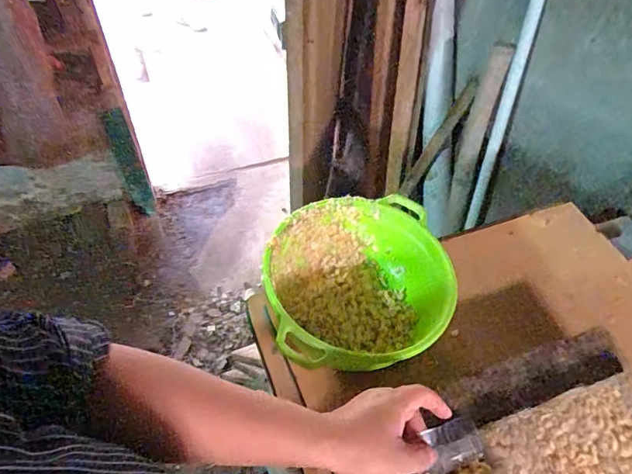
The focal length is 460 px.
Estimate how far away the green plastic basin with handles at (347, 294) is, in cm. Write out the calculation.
Endpoints: (260, 280), (457, 280)
True size ≈ 22.9 cm
Size in pixels = 457 - 260 = 197 px
Distance from the camera = focal length * true size / size in pixels = 460 * 22.9 / 197 = 53.5 cm
